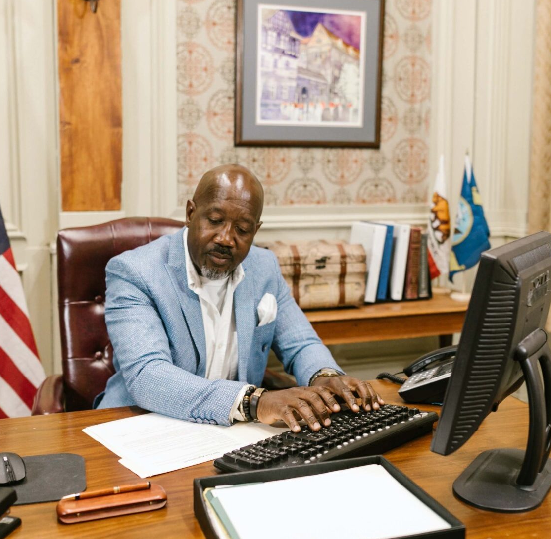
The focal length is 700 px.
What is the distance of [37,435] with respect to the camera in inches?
55.9

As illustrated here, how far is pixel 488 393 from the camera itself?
1063mm

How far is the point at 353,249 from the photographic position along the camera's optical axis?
121 inches

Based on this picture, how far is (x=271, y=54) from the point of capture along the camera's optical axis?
125 inches

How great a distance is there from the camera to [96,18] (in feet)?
9.21

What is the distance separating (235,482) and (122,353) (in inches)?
27.2

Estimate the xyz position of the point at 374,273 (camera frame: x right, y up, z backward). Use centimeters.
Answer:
(44, -2, -314)

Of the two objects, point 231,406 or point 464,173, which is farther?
point 464,173

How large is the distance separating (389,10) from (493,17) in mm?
492

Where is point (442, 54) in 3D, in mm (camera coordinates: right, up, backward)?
(827, 1063, -3439)

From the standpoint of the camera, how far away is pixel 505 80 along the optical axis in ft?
11.0

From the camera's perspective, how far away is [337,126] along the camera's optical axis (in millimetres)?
3343

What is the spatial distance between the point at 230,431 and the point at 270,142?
6.61 feet

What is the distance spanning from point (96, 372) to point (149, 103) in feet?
4.52

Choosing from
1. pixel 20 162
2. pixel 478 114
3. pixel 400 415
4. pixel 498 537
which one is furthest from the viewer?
pixel 478 114

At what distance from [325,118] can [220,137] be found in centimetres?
53

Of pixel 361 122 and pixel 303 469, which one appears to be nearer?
pixel 303 469

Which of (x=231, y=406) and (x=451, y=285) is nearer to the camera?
(x=231, y=406)

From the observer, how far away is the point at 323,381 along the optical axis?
1.65 m

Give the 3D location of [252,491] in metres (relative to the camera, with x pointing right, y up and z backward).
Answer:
(-0.03, -0.34, -1.07)

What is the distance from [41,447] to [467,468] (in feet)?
2.64

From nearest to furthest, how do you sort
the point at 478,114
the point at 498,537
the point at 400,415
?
1. the point at 498,537
2. the point at 400,415
3. the point at 478,114

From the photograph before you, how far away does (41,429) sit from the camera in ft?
4.79
